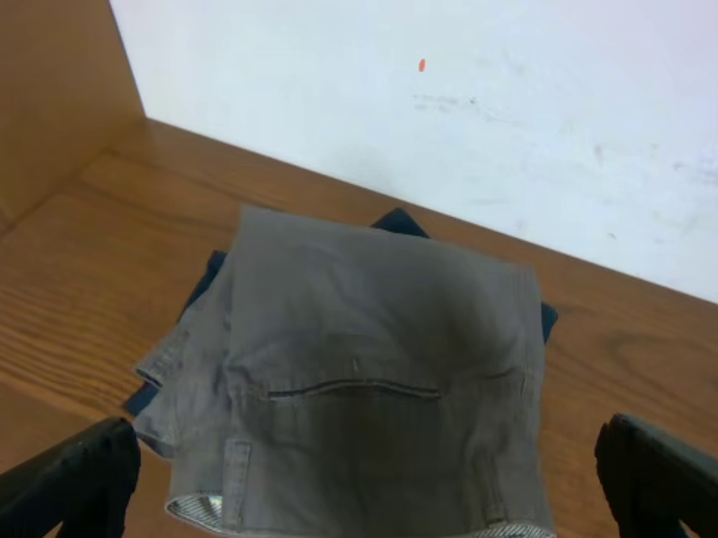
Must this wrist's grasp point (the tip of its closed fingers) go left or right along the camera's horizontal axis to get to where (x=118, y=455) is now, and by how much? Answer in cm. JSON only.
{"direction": "left", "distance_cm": 4.5}

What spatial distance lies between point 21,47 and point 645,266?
0.65 metres

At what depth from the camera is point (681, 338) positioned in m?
0.48

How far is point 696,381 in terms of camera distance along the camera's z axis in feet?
1.47

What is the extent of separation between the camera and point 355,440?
0.32 m

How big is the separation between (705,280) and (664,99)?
21.3cm

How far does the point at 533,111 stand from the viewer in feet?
1.44

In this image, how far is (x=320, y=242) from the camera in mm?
412

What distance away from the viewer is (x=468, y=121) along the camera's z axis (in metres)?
0.47

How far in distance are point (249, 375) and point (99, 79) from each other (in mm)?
414

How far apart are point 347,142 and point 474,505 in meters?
0.39

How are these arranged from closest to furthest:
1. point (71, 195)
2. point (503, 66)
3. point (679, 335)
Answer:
point (503, 66) < point (679, 335) < point (71, 195)

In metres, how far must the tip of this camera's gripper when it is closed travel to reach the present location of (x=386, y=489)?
0.23

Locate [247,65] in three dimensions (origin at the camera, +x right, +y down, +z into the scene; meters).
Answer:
(-0.120, -0.220, 0.524)

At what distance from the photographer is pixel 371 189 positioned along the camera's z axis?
1.919 feet

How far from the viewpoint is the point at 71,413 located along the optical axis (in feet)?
1.29

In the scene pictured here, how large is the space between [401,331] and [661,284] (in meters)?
0.33

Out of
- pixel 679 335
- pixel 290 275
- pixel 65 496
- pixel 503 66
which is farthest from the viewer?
pixel 679 335

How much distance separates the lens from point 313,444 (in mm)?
315

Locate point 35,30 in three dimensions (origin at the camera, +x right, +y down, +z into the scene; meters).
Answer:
(-0.303, -0.224, 0.458)

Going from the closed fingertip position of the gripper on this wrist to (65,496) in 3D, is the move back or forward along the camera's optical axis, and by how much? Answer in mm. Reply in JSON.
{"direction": "back", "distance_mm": 21}

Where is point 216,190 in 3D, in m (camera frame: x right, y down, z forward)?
(-0.165, -0.091, 0.566)

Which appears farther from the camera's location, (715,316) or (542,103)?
(715,316)

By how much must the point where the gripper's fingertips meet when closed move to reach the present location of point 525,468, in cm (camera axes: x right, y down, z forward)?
(10.4, 9.3, 20.9)

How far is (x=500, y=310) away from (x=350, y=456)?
0.551 ft

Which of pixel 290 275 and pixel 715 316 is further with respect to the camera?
pixel 715 316
